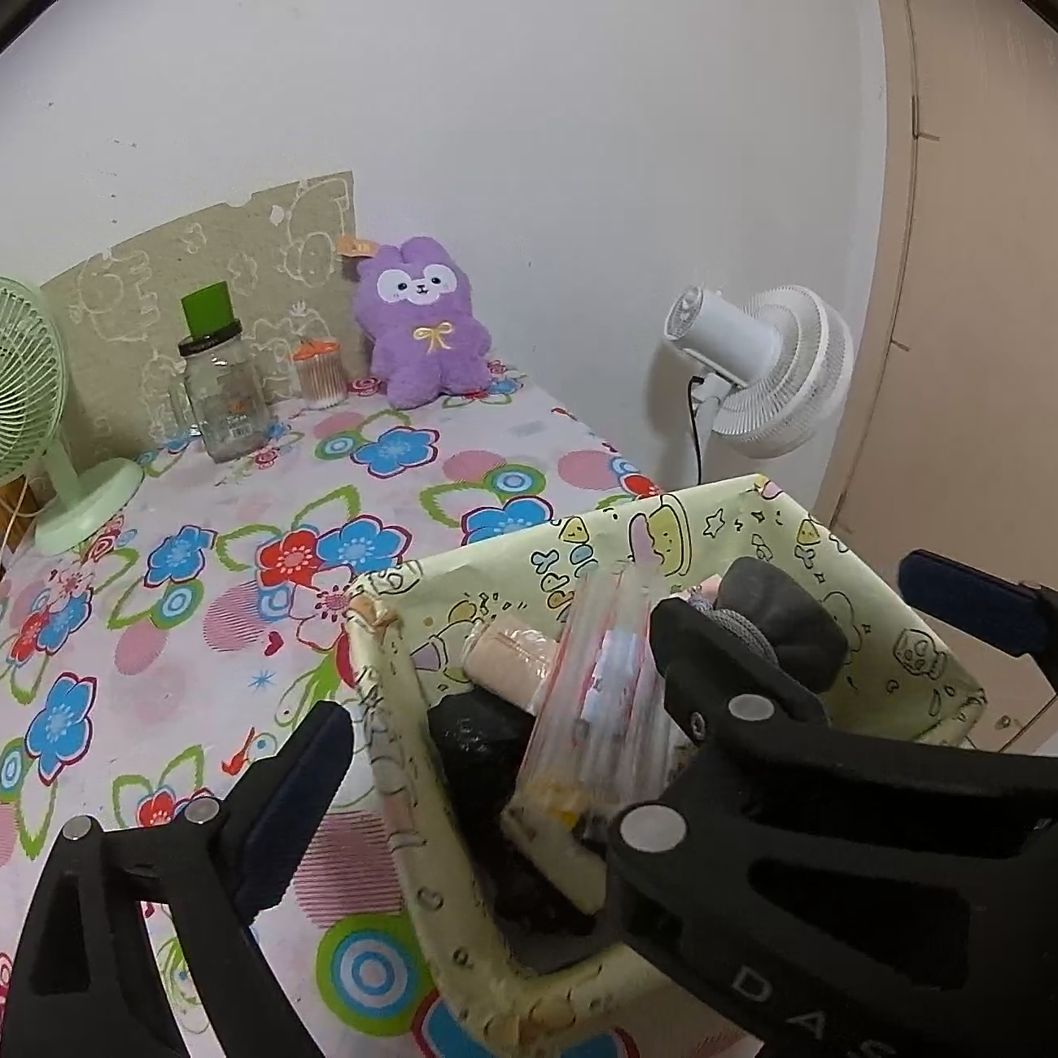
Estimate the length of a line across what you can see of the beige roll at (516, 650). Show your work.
Actual size ~ 3.2 cm
Edges: (494, 693), (530, 625)
Size in pixels = sqrt((530 - 494)**2 + (693 - 625)**2) = 77 px
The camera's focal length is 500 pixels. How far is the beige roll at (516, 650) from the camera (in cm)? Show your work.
Depth = focal length * actual size / size in pixels = 500 * 3.2 / 77 = 20.8 cm
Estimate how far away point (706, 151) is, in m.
0.554
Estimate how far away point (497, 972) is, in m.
0.088
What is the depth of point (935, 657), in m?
0.142
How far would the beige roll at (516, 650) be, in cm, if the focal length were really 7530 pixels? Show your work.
Depth = focal length * actual size / size in pixels = 7530 * 3.2 / 77 = 312.9 cm
